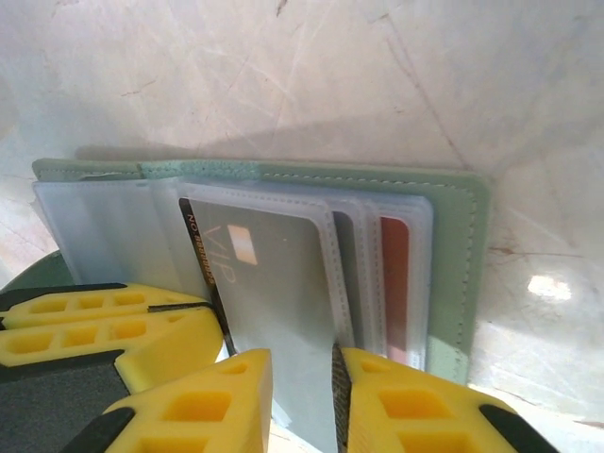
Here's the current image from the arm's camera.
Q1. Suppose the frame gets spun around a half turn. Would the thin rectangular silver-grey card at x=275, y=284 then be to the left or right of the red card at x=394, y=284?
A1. right

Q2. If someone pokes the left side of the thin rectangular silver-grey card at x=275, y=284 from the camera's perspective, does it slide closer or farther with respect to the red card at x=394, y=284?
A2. closer

